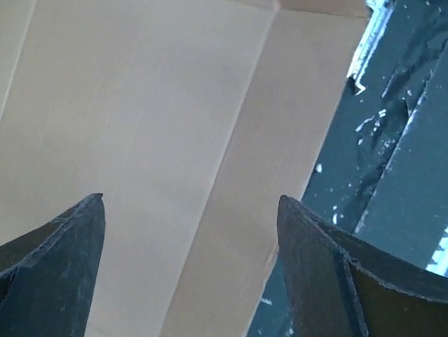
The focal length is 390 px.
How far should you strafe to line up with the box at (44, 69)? 0.118 m to the left.
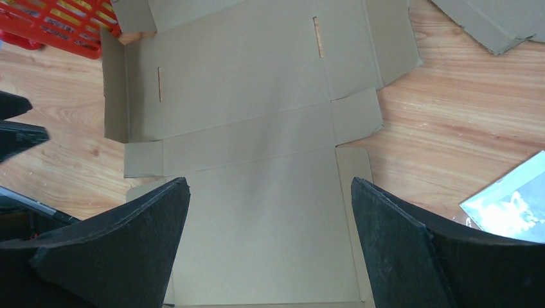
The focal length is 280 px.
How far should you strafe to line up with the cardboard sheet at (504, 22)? 0.259 m to the right.
